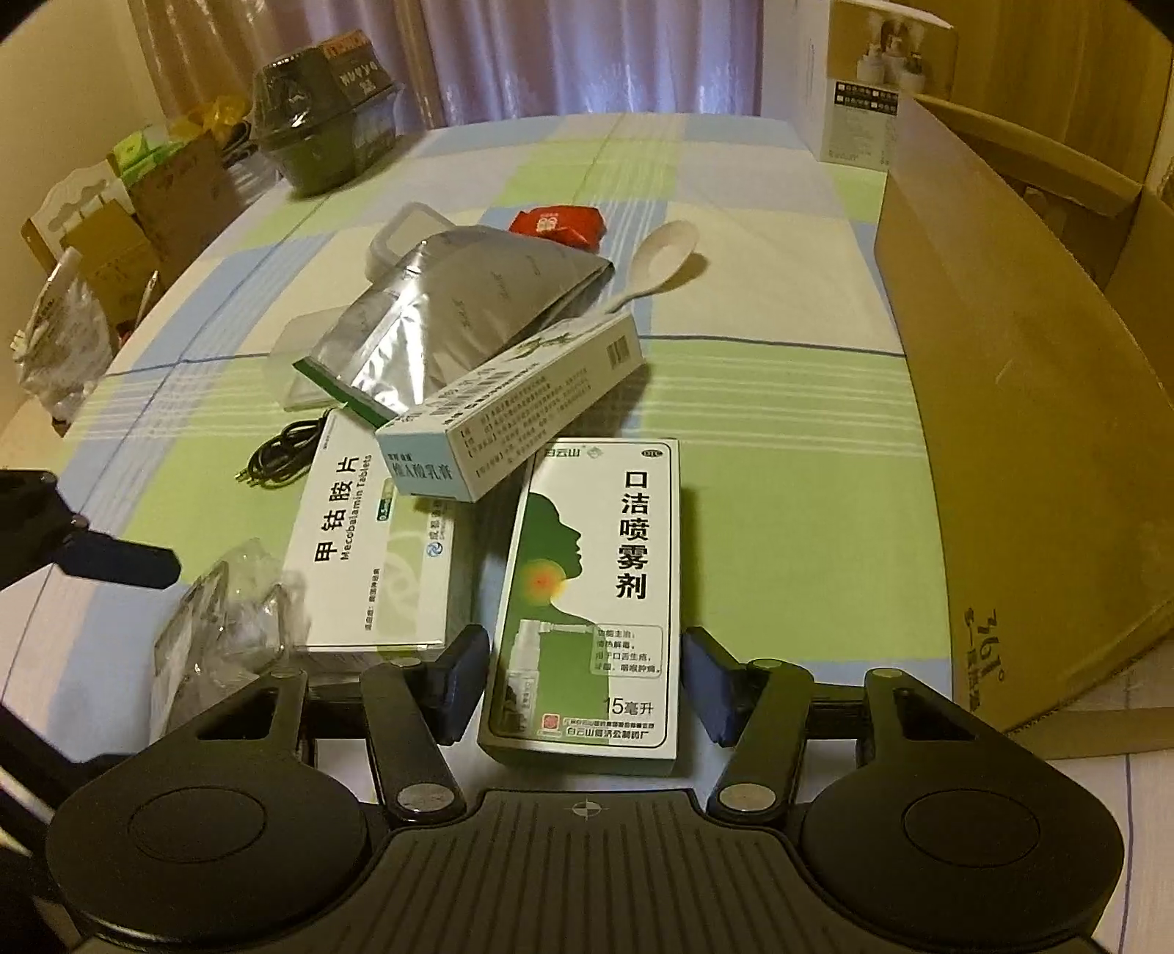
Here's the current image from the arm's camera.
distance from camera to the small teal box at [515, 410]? 0.186 meters
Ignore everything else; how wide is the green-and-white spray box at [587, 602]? 0.054 meters
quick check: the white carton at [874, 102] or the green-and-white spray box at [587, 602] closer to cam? The green-and-white spray box
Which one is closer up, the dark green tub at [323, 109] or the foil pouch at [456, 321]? The foil pouch
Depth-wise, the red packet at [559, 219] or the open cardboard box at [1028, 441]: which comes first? The open cardboard box
